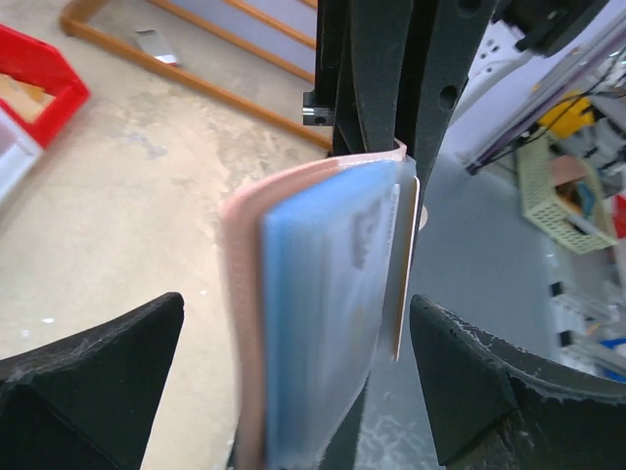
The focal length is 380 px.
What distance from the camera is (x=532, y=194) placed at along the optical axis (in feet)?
2.98

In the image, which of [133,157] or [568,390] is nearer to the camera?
[568,390]

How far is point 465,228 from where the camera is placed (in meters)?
0.79

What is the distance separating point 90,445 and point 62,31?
71.9cm

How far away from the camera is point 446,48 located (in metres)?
0.14

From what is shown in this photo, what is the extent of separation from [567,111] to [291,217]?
3.628ft

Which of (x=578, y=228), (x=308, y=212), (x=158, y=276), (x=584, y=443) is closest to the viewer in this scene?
(x=584, y=443)

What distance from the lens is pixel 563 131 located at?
1.03 m

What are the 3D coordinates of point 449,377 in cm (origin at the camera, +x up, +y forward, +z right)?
(-4.0, 11.0, 3.8)

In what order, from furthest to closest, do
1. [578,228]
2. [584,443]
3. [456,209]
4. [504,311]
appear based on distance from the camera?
[578,228]
[456,209]
[504,311]
[584,443]

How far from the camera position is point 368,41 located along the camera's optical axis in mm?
137

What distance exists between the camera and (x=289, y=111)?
0.73m

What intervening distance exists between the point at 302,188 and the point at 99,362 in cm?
6.6

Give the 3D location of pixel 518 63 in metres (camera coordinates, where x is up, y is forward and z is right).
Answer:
(0.207, 0.445, 0.238)

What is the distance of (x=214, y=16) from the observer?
73.0 centimetres

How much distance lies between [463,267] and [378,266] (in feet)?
2.07

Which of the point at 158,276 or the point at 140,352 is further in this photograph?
the point at 158,276

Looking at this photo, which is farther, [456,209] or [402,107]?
[456,209]

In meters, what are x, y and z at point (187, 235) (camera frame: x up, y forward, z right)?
(0.004, 0.516, -0.177)

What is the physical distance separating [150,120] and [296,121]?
26.7cm

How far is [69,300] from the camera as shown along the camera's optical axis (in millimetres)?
416

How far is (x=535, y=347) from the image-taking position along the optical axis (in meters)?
0.70

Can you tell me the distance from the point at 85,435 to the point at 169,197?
19.06 inches
